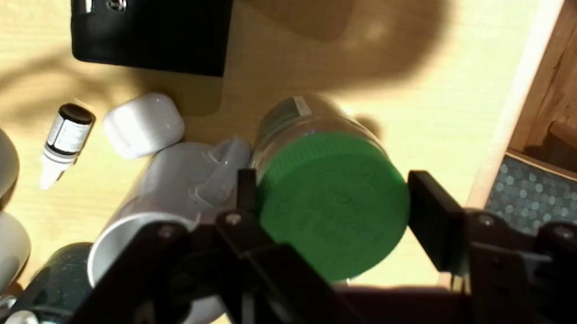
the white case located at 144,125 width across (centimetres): 5.9
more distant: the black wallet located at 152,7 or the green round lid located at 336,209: black wallet
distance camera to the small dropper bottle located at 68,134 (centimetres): 31.8
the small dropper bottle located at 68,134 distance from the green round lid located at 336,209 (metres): 0.241
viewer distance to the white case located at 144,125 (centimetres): 32.4
